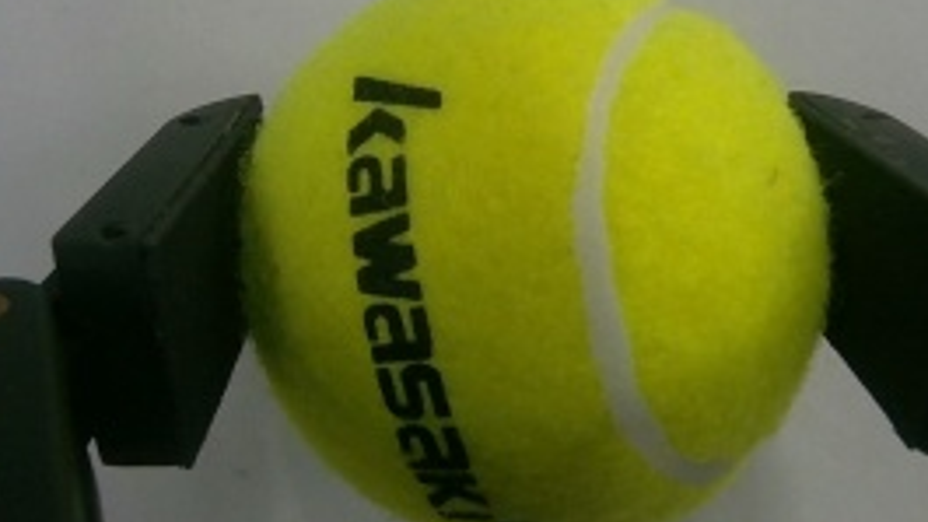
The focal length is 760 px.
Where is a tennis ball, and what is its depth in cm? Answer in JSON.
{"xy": [537, 261], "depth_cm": 6.8}
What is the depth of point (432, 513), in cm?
7.9
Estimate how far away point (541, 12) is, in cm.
7.6
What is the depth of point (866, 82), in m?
0.13
